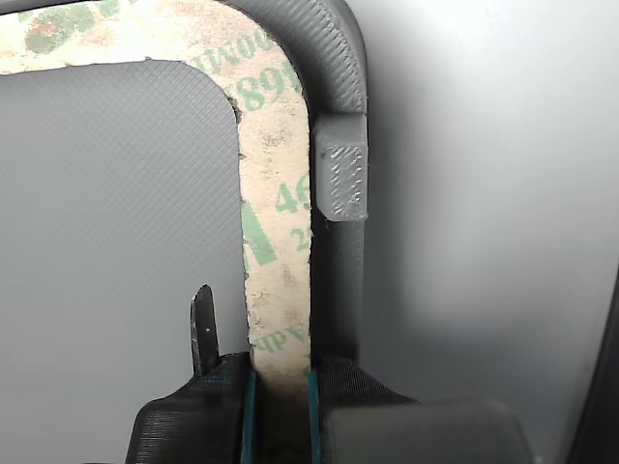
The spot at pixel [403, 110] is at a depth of 16.8 centimeters.
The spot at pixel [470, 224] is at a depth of 18.0 centimeters.
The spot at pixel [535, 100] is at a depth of 16.4 centimeters.
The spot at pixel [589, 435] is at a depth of 20.5 centimeters.
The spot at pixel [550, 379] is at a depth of 20.1 centimeters.
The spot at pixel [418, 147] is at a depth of 17.2 centimeters.
